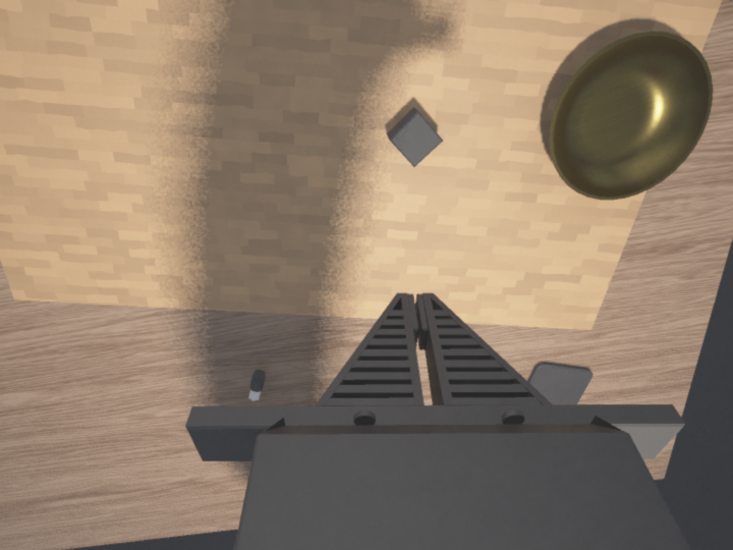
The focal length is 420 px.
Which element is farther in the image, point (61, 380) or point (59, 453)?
point (59, 453)

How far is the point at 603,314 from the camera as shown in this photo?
0.473 m

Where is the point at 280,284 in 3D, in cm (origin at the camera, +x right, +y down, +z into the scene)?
(-9.1, 1.0, 44.3)

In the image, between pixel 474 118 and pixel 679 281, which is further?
pixel 679 281

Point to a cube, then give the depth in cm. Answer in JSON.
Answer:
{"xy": [414, 136], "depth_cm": 34.6}

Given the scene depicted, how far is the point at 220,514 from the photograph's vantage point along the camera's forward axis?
61.9 centimetres

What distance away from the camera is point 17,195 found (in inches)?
15.40

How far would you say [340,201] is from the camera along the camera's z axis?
0.403 m

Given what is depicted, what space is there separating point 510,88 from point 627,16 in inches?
4.01

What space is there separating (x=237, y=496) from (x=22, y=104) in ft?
1.753

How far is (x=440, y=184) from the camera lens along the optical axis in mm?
398

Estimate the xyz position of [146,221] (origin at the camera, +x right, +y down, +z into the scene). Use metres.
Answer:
(-0.214, -0.052, 0.407)

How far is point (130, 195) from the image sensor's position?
1.294 ft

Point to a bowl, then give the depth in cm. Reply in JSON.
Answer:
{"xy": [630, 115], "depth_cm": 37.0}

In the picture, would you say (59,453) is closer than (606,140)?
No

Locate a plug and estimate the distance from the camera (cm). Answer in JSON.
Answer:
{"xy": [257, 384], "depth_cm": 48.9}

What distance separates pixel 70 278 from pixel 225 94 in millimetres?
255

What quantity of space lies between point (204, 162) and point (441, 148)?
0.217m

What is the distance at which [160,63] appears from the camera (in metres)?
0.345

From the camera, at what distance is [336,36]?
33.9cm
